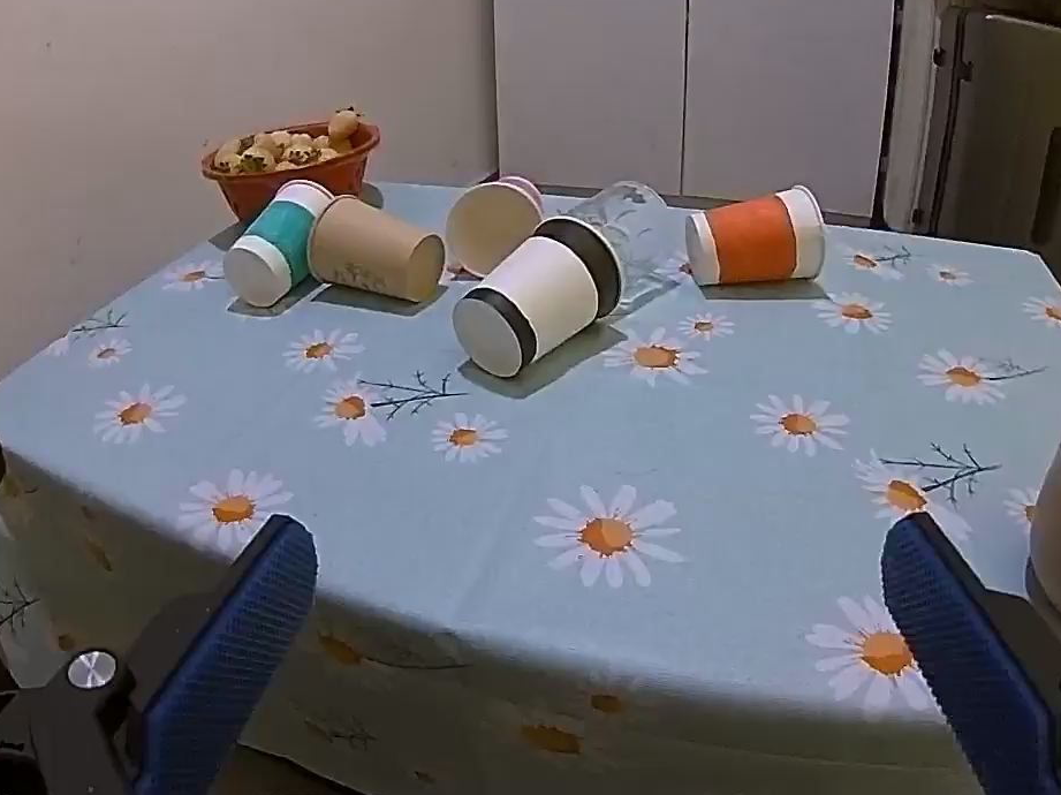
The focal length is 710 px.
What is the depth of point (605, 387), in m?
0.412
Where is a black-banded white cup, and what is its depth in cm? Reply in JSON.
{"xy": [540, 296], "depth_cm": 41.3}
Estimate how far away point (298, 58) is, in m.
1.080
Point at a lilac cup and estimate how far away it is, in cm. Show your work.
Position in the image: (494, 224)
Endpoints: (447, 258), (529, 184)
Size in the image = sqrt((529 - 447)^2 + (258 - 184)^2) = 110 px
True size: about 8.5 cm
Distance = focal length * true size / size in the image = 710 * 8.5 / 110 = 54.9 cm
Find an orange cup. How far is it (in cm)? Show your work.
Position in the image: (756, 235)
Endpoints: (685, 246), (824, 231)
Size in the image = sqrt((824 - 685)^2 + (246 - 231)^2) = 140 px
True size: about 10.3 cm
Distance = focal length * true size / size in the image = 710 * 10.3 / 140 = 52.2 cm
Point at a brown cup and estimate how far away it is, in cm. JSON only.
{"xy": [376, 250], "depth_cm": 48.5}
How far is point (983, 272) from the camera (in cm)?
55.7
